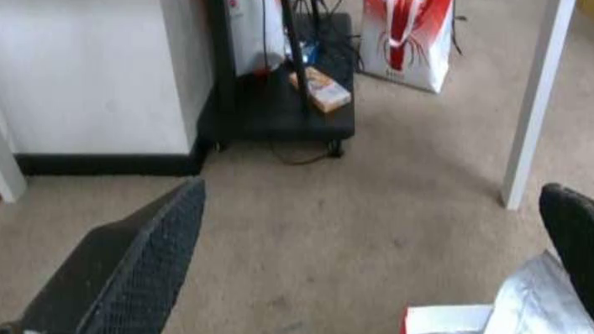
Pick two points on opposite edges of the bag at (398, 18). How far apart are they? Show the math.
Physical size ≈ 28.6 cm
Edges: (363, 15), (452, 24)
Size in the image = √((452 - 363)² + (24 - 15)²) = 89 px
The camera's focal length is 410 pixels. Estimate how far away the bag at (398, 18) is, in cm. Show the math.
Depth = focal length · physical size / size in the image = 410 · 28.6 / 89 = 131.8 cm
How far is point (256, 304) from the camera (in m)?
0.79
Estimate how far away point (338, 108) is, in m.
1.12
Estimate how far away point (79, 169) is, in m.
1.04
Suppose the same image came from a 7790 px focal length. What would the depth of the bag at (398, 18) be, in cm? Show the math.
Depth = focal length · physical size / size in the image = 7790 · 28.6 / 89 = 2503.3 cm
